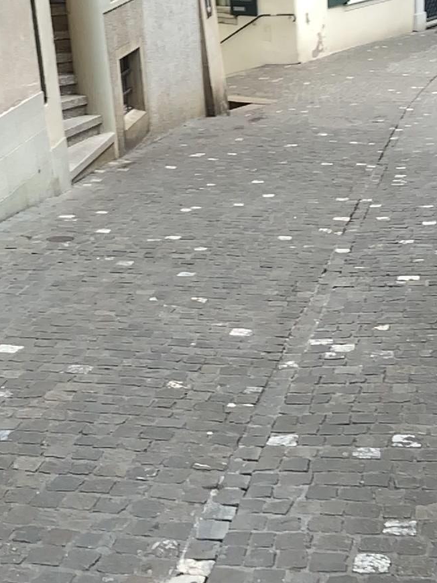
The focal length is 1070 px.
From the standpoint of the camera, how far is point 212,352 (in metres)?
4.57

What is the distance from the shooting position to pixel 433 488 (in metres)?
3.29

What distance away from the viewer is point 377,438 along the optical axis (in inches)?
145

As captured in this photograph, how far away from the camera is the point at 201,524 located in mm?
3176

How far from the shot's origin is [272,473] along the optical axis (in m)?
3.47

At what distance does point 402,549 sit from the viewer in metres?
2.95

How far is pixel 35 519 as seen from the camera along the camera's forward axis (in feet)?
10.6

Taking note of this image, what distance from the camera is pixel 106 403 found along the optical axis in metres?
4.08
